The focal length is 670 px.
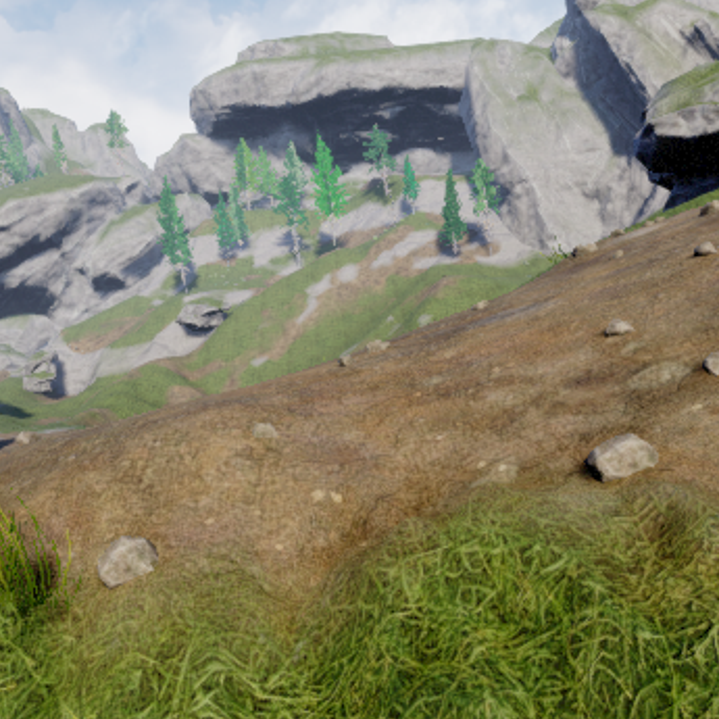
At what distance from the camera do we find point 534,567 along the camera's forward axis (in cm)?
295

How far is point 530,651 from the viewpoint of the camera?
2688mm

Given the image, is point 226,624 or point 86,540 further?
point 86,540

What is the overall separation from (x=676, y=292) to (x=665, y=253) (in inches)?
75.8

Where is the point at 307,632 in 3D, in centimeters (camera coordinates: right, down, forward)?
(-26, 136, 333)

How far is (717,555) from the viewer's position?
101 inches

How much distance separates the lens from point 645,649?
7.89ft

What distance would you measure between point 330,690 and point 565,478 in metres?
1.67

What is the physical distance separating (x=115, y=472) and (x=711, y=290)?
4.78 metres

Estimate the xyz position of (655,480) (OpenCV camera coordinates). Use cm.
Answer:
(143, 59, 325)

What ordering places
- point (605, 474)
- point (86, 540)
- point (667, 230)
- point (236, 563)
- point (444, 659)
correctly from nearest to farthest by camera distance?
1. point (444, 659)
2. point (605, 474)
3. point (236, 563)
4. point (86, 540)
5. point (667, 230)

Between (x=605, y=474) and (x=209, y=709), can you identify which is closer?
(x=209, y=709)

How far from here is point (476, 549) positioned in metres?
3.17

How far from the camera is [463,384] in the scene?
536 cm

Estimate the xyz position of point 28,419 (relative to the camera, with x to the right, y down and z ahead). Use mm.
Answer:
(-33815, 6216, 67562)

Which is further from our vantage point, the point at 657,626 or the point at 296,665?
the point at 296,665

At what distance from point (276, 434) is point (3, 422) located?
63144 mm

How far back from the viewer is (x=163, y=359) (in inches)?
3048

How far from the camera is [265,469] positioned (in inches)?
171

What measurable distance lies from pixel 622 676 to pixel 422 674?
32.3 inches

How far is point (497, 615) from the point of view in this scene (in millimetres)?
2931

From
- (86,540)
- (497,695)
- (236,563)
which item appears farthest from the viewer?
(86,540)

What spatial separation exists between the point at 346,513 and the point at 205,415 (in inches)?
63.1
